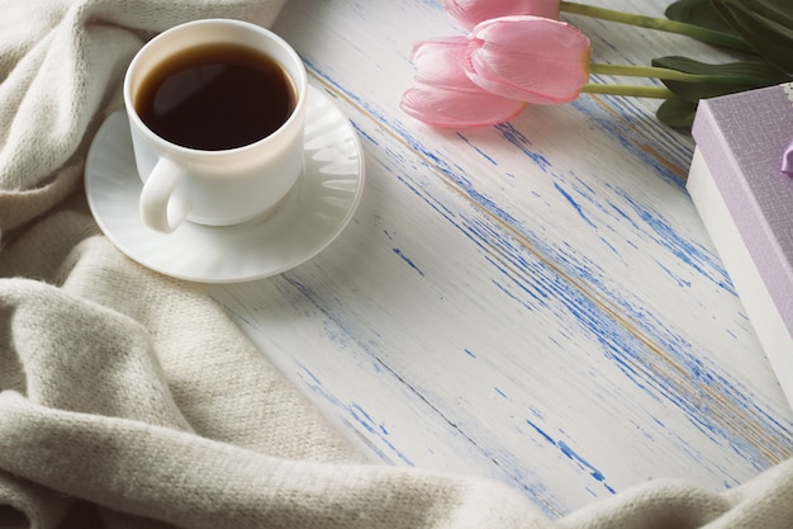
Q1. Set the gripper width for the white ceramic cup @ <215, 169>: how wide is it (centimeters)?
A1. approx. 8.1 cm

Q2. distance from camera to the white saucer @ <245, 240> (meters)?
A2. approx. 0.781 m

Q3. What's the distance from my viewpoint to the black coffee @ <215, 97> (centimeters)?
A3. approx. 78.3 cm

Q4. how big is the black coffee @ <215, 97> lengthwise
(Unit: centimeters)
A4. approx. 7.8 cm

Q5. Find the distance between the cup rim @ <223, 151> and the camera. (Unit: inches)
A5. approx. 29.2 in

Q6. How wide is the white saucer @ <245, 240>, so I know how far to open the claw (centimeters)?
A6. approx. 13.0 cm

